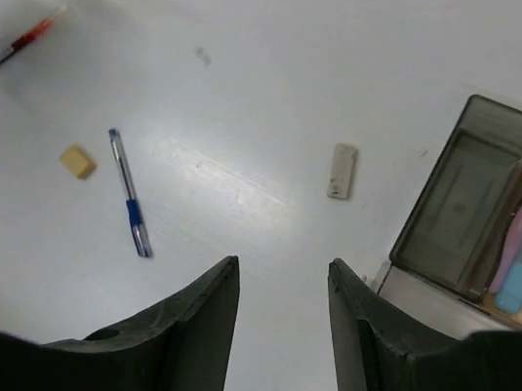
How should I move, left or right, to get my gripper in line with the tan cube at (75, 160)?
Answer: Left
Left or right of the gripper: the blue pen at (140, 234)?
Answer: Left
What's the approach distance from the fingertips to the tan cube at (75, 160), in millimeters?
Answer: ~233 millimeters
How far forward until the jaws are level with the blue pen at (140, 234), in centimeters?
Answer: ~16 centimeters
